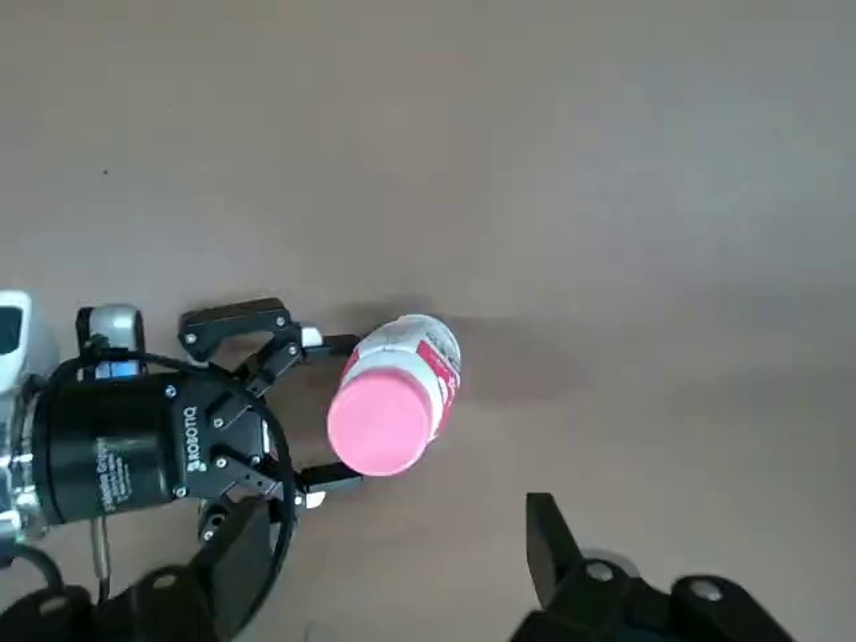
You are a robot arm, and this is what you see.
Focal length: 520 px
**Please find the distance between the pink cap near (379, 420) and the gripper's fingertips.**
44mm

